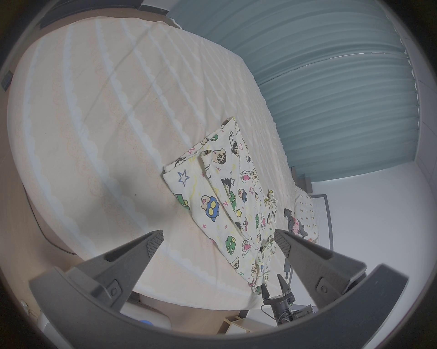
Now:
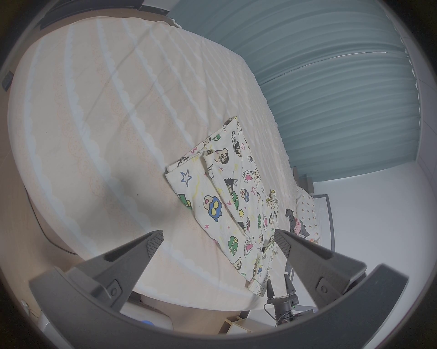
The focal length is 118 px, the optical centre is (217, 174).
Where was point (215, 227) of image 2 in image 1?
[212, 227]
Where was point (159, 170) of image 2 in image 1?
[156, 170]
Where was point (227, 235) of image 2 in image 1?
[224, 235]
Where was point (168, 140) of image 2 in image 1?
[166, 141]
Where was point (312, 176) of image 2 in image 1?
[310, 176]
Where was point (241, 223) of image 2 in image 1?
[238, 223]
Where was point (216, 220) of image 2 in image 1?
[214, 220]
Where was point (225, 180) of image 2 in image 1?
[222, 180]
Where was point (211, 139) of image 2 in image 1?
[208, 139]
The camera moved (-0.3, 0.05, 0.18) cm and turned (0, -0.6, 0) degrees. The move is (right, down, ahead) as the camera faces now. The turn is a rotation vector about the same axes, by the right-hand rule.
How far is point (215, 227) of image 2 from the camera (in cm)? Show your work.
Same point in image 1: (212, 227)
Lens distortion: small
With the camera's turn undone = (212, 227) rotated by (0, 0.6, 0) degrees = (213, 227)
Disparity in x = 213 - 215 = -2 px, too small to triangulate
Depth by eye ≈ 21.9 cm
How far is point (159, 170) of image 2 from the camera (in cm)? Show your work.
Same point in image 1: (156, 170)
Lens distortion: small
With the camera's turn undone = (156, 170) rotated by (0, 0.6, 0) degrees = (158, 170)
Disparity in x = 158 - 159 = -1 px, too small to triangulate
Depth by eye ≈ 16.8 cm
